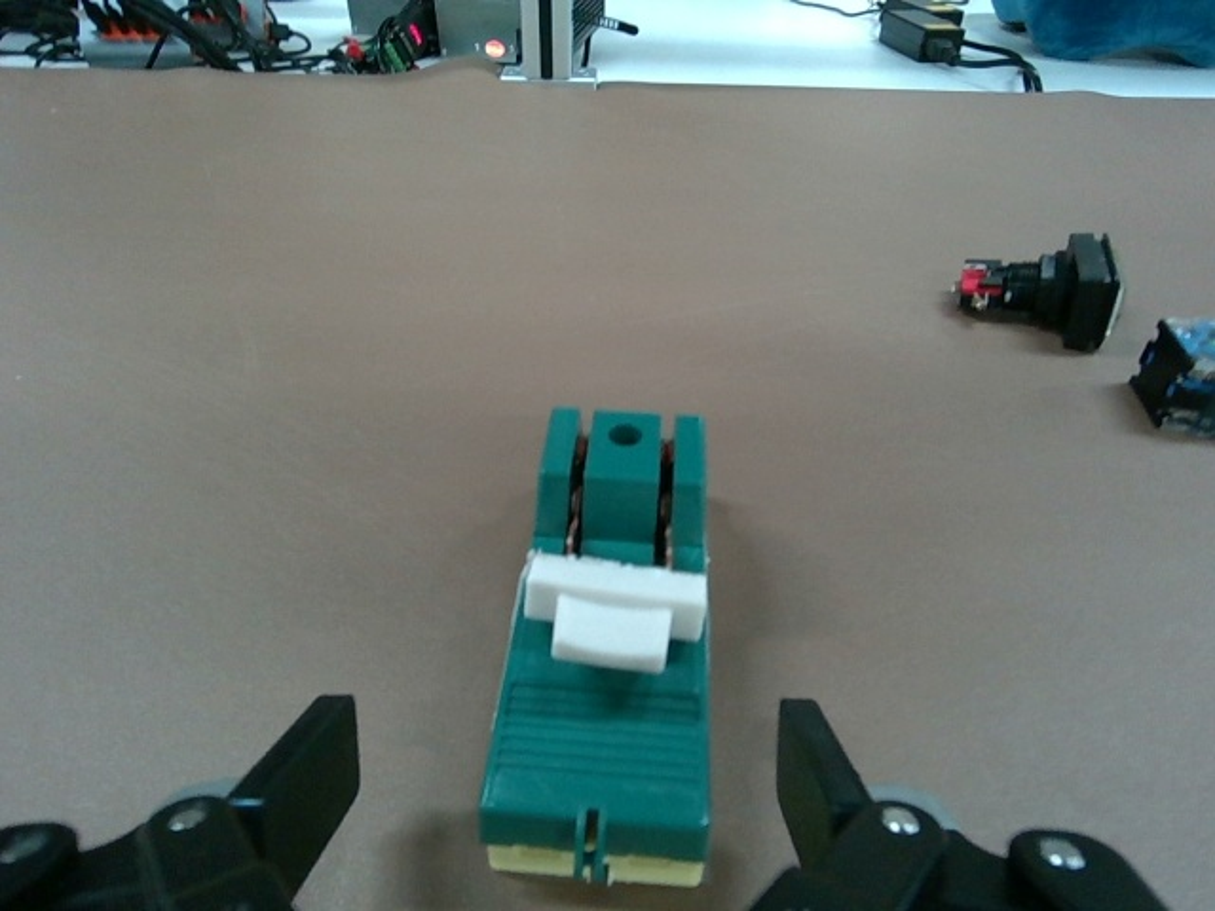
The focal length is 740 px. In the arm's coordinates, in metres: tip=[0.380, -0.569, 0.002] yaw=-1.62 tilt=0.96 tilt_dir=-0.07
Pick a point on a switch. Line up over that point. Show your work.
Switch: pixel (608, 657)
Going straight down, the gripper lands at: (567, 741)
Offset right in the image ≈ 0.008 m
Offset up in the image ≈ -0.001 m
Image right, in the arm's axes = (cos(yaw), sin(yaw)) = (cos(-1.62), sin(-1.62)) = (-0.049, -0.999)
Image up, in the arm's axes = (-sin(yaw), cos(yaw)) = (0.999, -0.049)
Move = offset right * image right + offset up * image up = 0.008 * (-0.049, -0.999) + (-0.001) * (0.999, -0.049) = (-0.001, -0.008) m
New position = tip + move = (0.380, -0.569) + (-0.001, -0.008) = (0.379, -0.577) m
Distance to move = sqrt((-0.001)^2 + (-0.008)^2) = 0.008 m
Lined up to begin with (within 0.02 m)? 0.008 < 0.02, so yes
